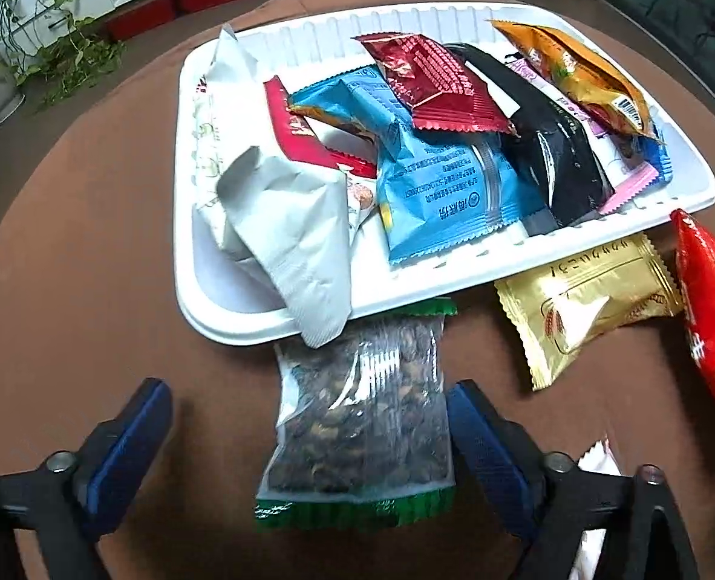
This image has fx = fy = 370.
From where the camera sits, does the grey-white bag at x=283, y=234 lie nearer than the gold packet at x=581, y=301?
1) No 2) Yes
Answer:
2) Yes
Depth to the white tray at x=199, y=282, please.
1) 7.5 inches 2) 32.1 inches 3) 15.5 inches 4) 3.6 inches
Answer:
4) 3.6 inches
How far away does the point at x=331, y=66 sit from the point where this was shot?
1) 9.6 inches 2) 6.6 inches 3) 4.6 inches
Answer:
2) 6.6 inches
Estimate how far from the lens the point at x=109, y=457 is.
1) 0.6 inches 2) 0.3 inches 3) 2.5 inches 4) 1.2 inches
Answer:
3) 2.5 inches
What's the depth to the point at x=376, y=490?
1) 3.7 inches 2) 5.2 inches
Answer:
1) 3.7 inches
Depth comparison between the point at x=76, y=29 and the point at x=54, y=418: which is farther?
1) the point at x=54, y=418 2) the point at x=76, y=29
Answer:
2) the point at x=76, y=29
